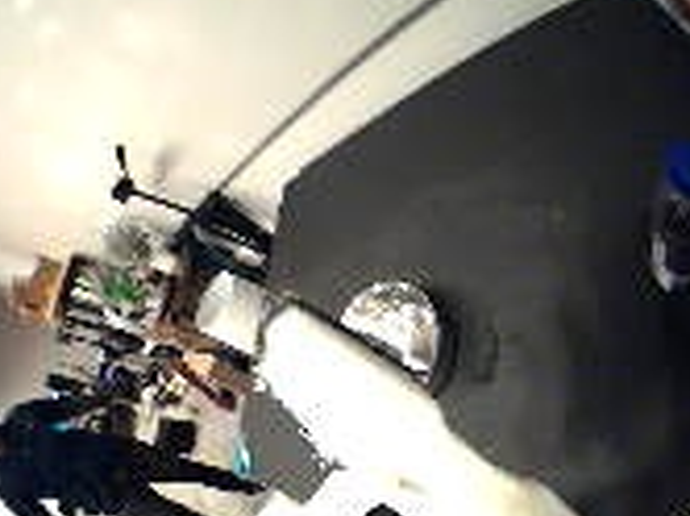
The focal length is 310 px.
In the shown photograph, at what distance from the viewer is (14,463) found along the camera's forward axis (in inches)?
24.88

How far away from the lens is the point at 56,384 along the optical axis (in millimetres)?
3163

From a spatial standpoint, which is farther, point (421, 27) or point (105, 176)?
point (105, 176)

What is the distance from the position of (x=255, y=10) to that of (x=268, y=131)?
0.366 meters

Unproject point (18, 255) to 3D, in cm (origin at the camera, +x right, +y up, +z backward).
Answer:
(-277.2, 10.3, -183.0)

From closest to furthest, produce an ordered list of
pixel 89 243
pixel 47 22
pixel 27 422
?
1. pixel 47 22
2. pixel 27 422
3. pixel 89 243

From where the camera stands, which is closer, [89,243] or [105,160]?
[105,160]

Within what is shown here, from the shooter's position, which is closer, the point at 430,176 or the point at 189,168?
the point at 430,176

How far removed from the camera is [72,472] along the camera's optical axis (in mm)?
788

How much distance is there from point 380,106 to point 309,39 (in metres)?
0.248

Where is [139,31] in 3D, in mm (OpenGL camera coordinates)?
(-441, 580, -582)

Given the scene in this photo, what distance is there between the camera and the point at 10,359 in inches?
127.88

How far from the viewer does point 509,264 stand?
0.462 m

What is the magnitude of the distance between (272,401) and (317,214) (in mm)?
486

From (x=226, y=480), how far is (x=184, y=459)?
282 millimetres

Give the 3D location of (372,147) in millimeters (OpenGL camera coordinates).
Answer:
(76, 271, -808)

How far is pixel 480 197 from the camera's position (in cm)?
53.9

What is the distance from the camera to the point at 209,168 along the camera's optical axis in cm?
105.1

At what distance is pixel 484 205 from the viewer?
1.732 ft

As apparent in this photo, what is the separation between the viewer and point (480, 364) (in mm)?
430

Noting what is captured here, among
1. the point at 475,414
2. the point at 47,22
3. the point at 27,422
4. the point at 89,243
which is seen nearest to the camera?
the point at 475,414

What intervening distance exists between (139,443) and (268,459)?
103.0 centimetres

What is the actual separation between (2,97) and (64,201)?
693 millimetres
